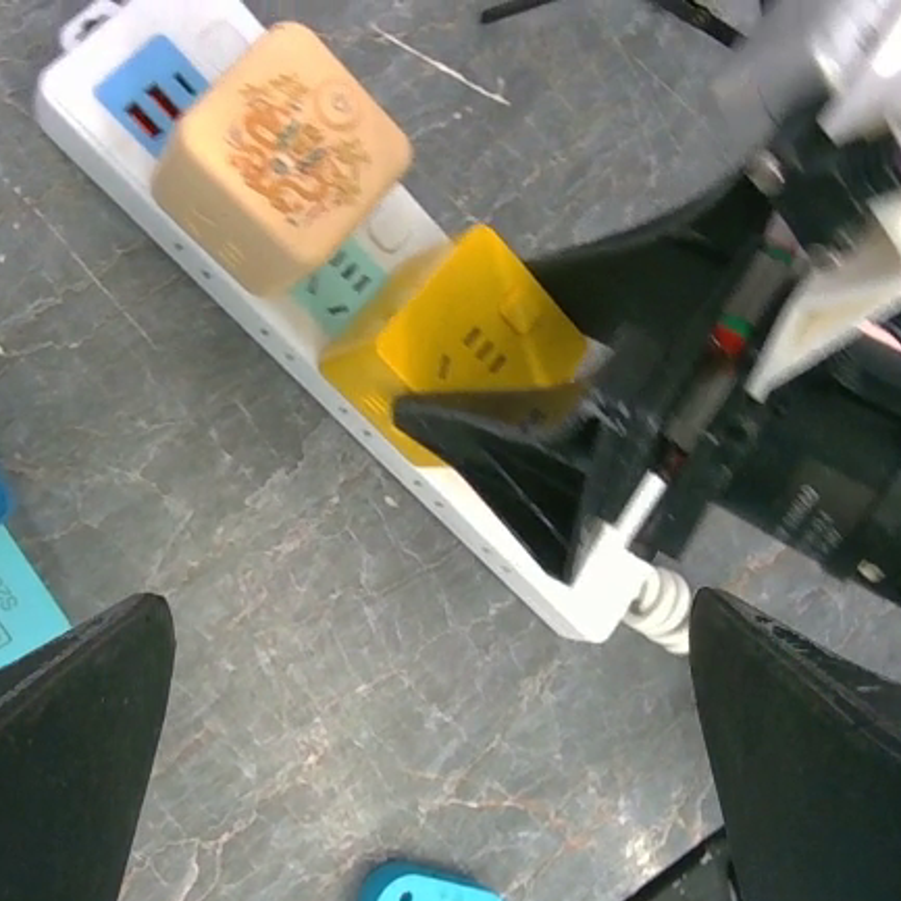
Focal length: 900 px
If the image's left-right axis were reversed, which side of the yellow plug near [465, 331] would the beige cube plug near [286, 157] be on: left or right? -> right
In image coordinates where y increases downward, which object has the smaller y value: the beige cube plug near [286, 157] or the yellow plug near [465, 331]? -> the beige cube plug
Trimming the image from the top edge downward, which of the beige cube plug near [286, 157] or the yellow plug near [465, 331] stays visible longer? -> the yellow plug
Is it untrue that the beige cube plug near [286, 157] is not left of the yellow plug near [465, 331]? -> yes
